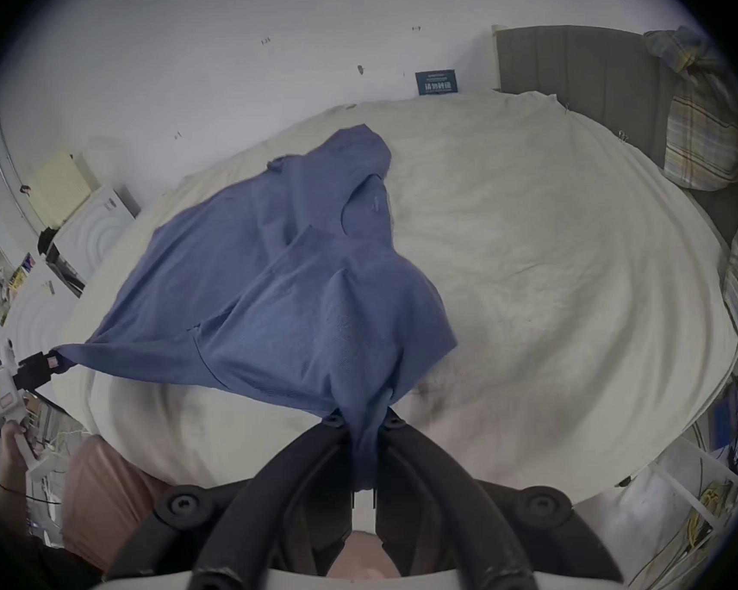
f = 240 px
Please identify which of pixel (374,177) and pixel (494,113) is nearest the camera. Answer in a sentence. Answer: Pixel (374,177) is in front.
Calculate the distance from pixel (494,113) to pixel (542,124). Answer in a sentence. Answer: I get 0.129 m.
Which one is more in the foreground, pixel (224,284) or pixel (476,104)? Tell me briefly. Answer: Pixel (224,284).
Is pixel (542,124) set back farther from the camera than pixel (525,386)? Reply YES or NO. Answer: YES
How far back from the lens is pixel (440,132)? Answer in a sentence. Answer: The camera is 0.382 m from pixel (440,132).
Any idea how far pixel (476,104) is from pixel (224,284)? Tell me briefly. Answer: ~0.745 m
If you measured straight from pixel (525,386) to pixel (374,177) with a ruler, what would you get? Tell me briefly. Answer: Around 0.295 m.
